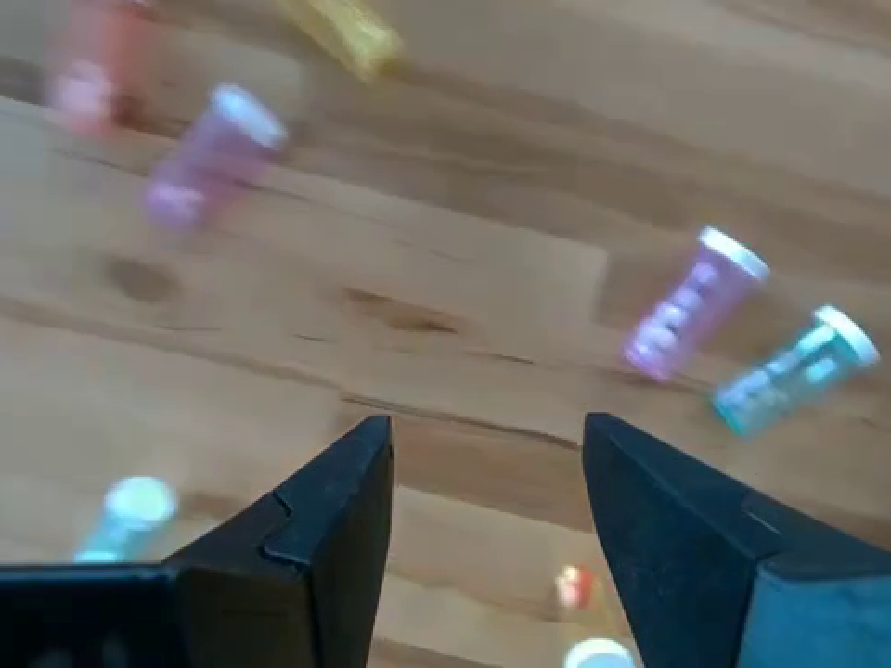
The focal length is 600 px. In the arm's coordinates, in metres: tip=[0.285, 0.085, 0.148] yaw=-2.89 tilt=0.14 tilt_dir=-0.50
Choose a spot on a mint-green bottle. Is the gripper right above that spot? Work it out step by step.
Mint-green bottle: at (791, 372)
Going straight down, the gripper lands at: (504, 281)
Gap right in the picture ≈ 0.130 m
Gap up in the picture ≈ -0.041 m
Picture right, in the arm's axes = (cos(yaw), sin(yaw)) = (cos(-2.89), sin(-2.89)) = (-0.969, -0.249)
Picture up, in the arm's axes = (-sin(yaw), cos(yaw)) = (0.249, -0.969)
Move = gap right * picture right + gap up * picture up = 0.130 * (-0.969, -0.249) + (-0.041) * (0.249, -0.969) = (-0.136, 0.007) m
Target = tip + move = (0.285, 0.085) + (-0.136, 0.007) = (0.149, 0.092) m
Length of the move = sqrt((-0.136)^2 + 0.007^2) = 0.136 m
Lined up (within 0.02 m)? 0.136 >= 0.02, so no
